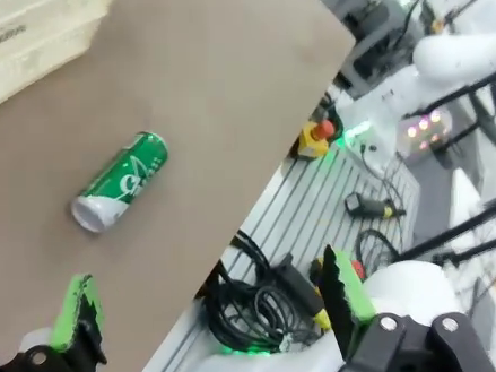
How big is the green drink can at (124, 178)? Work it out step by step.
Actual span ≈ 14.2 cm
Endpoints: (81, 225), (161, 139)
Span in the image = √((161 - 81)² + (225 - 139)²) = 117 px
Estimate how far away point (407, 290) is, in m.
0.32
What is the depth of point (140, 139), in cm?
48.9
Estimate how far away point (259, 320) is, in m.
0.60
